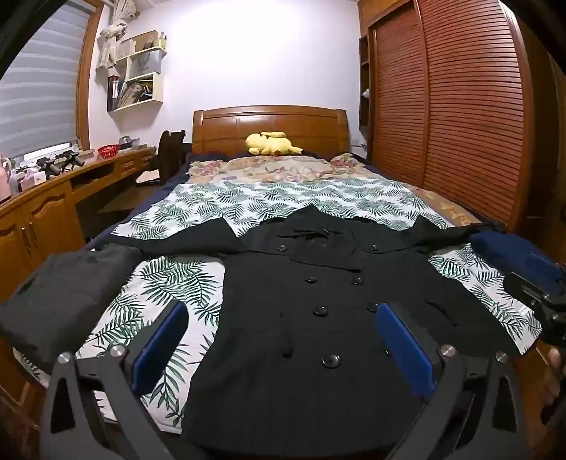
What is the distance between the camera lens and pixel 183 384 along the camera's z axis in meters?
0.196

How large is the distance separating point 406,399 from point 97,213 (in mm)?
1629

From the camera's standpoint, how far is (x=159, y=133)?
1.812 metres

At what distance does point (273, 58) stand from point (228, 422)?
7.771 ft

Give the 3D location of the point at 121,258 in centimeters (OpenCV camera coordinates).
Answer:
(-35.6, 5.9, 39.9)

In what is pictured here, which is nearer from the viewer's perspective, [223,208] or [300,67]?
[223,208]

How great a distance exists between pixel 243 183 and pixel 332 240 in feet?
2.448

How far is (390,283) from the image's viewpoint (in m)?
0.398

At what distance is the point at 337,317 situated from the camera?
1.042 feet

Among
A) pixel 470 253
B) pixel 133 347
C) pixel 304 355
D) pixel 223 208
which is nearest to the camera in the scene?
pixel 133 347

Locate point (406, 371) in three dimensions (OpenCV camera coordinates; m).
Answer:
(0.052, 0.059, 0.070)

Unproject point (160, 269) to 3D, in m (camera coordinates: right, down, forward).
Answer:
(-0.274, 0.086, 0.443)

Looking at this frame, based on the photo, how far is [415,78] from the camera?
98.5 centimetres

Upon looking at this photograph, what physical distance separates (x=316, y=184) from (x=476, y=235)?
32.22 inches

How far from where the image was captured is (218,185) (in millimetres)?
1119

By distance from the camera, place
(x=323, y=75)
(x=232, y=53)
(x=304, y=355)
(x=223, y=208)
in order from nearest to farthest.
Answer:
1. (x=304, y=355)
2. (x=223, y=208)
3. (x=232, y=53)
4. (x=323, y=75)

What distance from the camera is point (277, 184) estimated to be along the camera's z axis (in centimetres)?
114.7

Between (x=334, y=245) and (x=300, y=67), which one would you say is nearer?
(x=334, y=245)

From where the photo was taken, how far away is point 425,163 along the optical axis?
3.574 feet

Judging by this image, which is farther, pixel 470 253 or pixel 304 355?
pixel 470 253

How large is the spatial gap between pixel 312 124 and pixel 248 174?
3.031 feet

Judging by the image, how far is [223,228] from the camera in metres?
0.516

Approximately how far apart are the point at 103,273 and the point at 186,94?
78.86 inches
